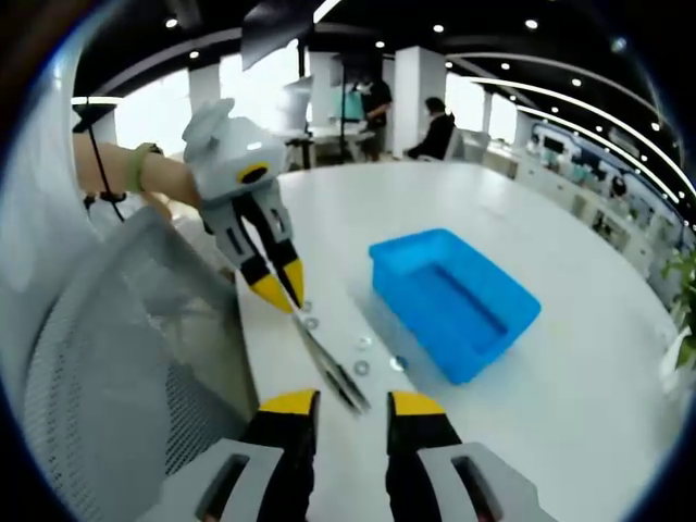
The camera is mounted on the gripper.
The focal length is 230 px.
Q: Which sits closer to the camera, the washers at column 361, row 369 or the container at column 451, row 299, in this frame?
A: the washers
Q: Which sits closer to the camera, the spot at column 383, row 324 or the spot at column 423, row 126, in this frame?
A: the spot at column 383, row 324
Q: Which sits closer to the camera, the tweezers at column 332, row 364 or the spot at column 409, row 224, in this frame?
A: the tweezers at column 332, row 364
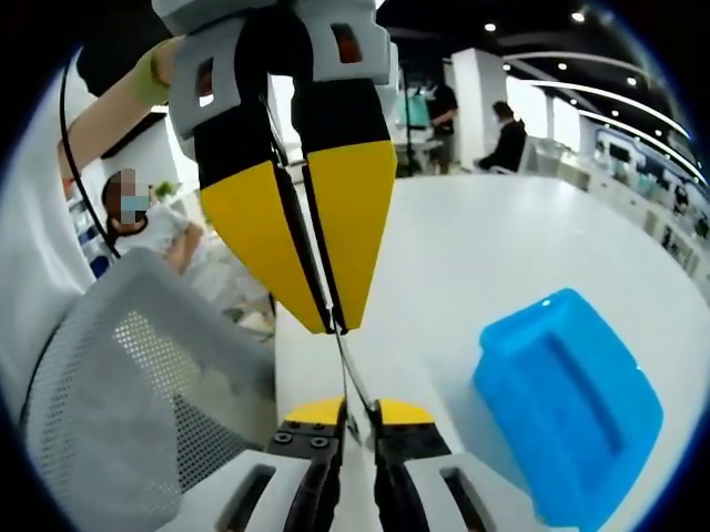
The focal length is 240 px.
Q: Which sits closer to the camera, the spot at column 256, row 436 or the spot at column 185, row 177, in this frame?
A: the spot at column 256, row 436
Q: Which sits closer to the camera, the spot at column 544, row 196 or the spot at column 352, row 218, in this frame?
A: the spot at column 352, row 218
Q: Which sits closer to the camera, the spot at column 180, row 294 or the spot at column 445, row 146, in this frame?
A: the spot at column 180, row 294
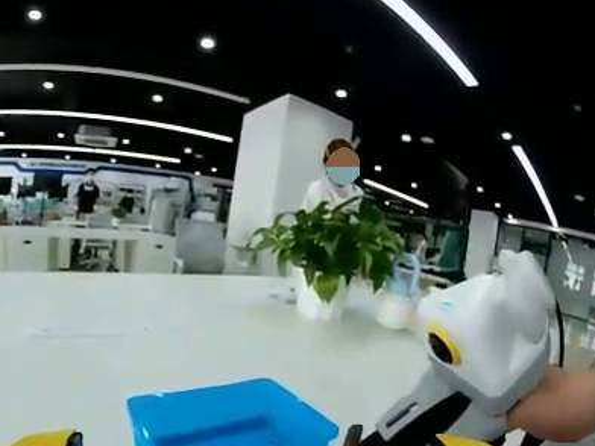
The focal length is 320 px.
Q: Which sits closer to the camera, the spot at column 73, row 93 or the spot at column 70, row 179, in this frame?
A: the spot at column 73, row 93
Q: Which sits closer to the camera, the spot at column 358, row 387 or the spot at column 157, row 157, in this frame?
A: the spot at column 358, row 387
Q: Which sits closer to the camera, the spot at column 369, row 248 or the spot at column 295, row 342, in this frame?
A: the spot at column 295, row 342
